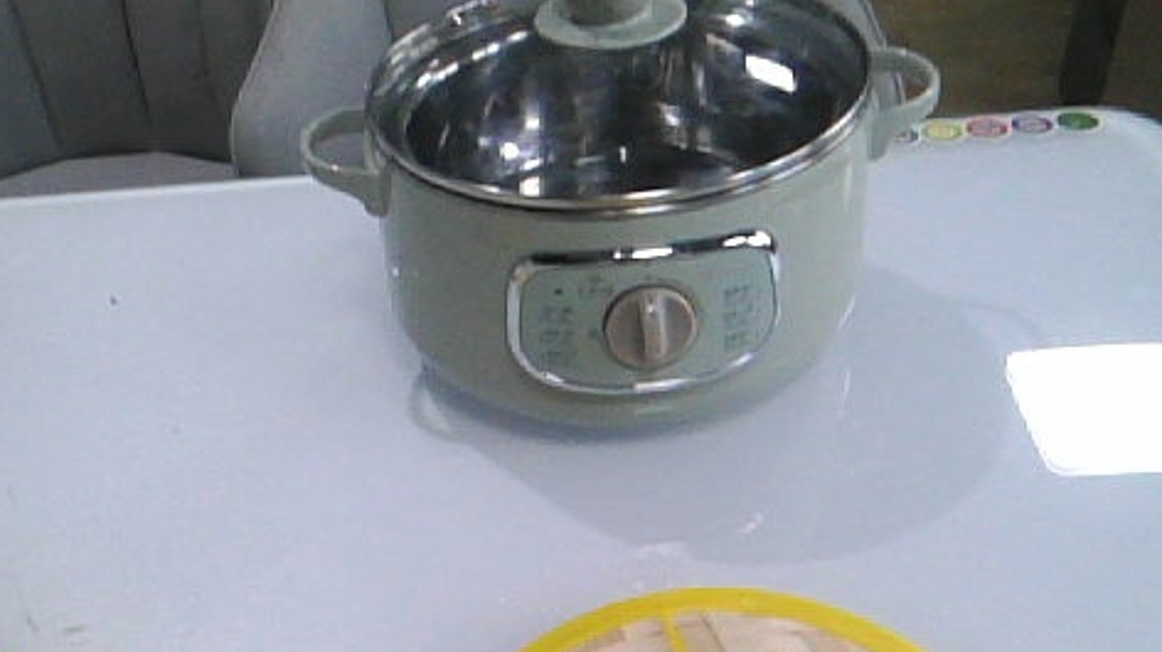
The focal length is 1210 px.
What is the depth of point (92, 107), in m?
1.489
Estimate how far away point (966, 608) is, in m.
0.507
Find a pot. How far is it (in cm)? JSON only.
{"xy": [633, 232], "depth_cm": 50.4}
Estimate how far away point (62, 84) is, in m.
1.471
